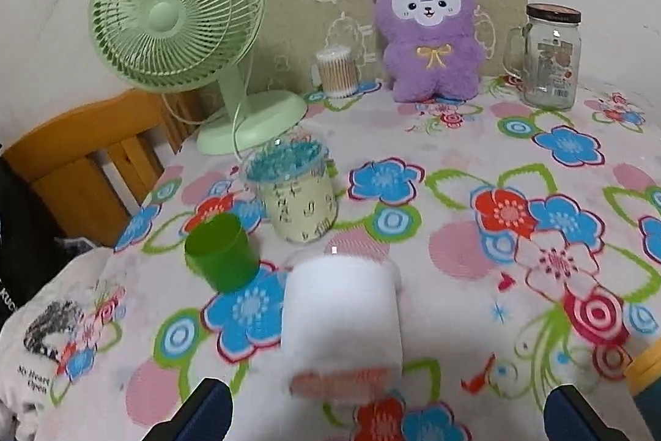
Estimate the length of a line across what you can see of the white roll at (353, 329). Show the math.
Real span ~ 6.5 cm
Endpoints: (282, 329), (399, 329)
Span in the image = 399 - 282 = 117 px
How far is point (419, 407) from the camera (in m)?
0.216
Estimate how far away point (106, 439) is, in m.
0.211
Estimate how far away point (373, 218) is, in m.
0.332
